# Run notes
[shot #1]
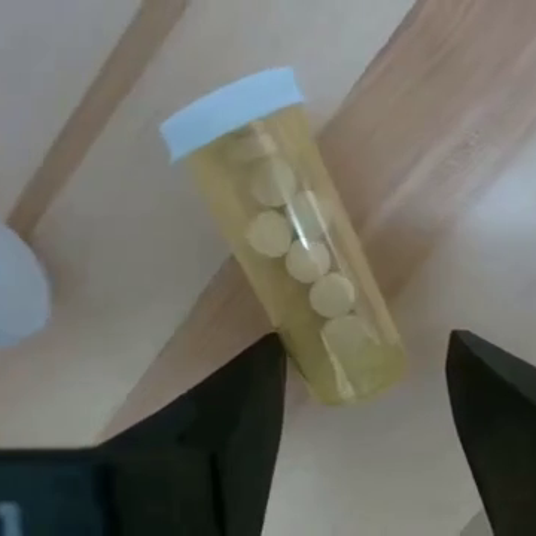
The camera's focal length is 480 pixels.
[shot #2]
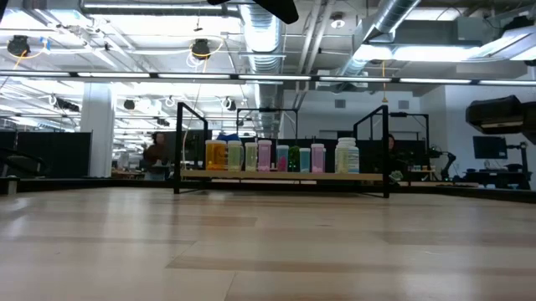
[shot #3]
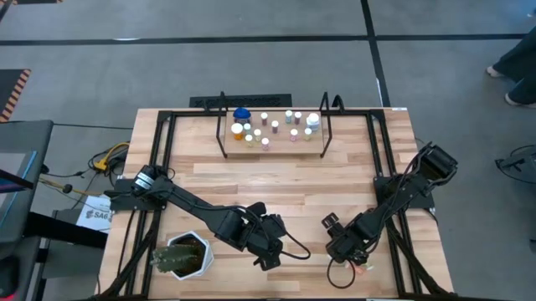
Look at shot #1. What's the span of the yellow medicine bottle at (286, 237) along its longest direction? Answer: About 62 millimetres.
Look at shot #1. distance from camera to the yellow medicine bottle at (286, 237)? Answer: About 87 millimetres.
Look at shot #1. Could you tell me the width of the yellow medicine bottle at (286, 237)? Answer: About 22 millimetres.
